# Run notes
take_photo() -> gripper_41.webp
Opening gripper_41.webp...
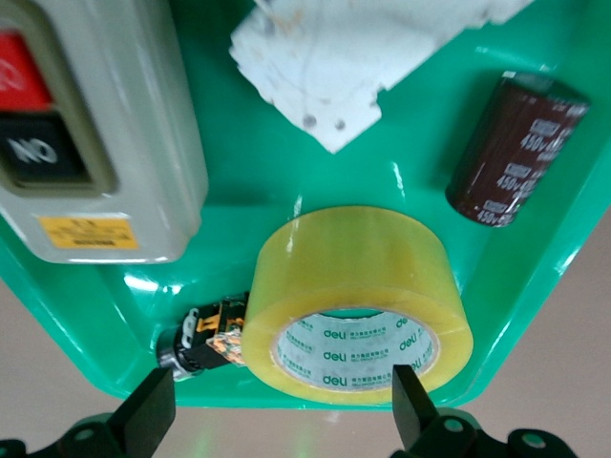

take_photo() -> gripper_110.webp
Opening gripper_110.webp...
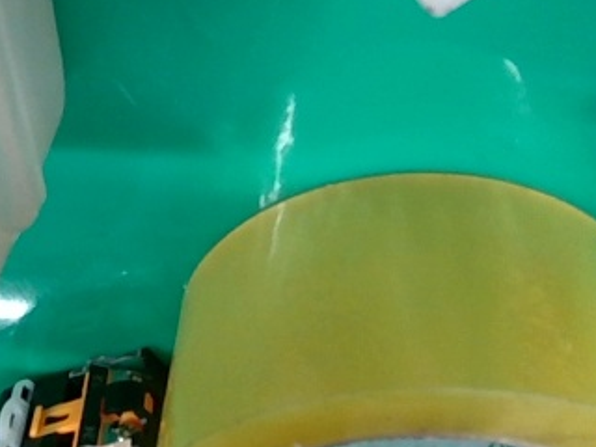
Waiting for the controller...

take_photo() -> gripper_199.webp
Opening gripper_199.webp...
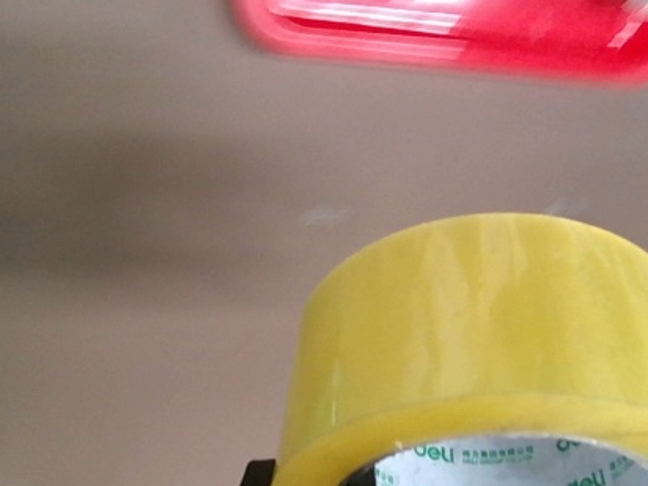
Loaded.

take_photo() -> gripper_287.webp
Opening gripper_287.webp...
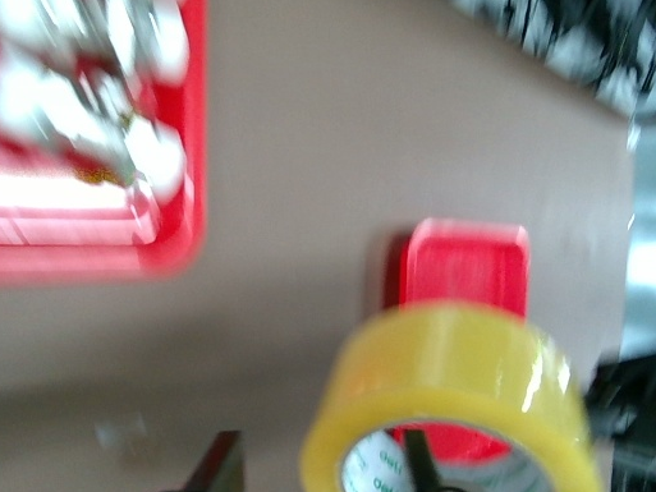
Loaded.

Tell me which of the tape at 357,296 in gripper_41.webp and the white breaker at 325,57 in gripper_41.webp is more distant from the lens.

tape

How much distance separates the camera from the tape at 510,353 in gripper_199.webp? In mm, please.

108

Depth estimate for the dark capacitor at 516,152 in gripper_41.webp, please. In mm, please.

125

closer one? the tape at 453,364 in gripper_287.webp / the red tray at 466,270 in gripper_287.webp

tape

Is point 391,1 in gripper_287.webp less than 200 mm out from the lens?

no

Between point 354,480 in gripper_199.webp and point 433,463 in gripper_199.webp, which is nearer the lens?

point 354,480 in gripper_199.webp

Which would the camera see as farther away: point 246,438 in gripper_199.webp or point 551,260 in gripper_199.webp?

point 246,438 in gripper_199.webp

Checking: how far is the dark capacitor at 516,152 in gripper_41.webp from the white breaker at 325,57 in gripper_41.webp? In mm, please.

75

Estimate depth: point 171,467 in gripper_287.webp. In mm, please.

382

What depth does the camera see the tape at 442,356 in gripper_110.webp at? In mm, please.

109

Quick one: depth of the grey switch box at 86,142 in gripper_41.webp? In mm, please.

99

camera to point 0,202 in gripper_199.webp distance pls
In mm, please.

401

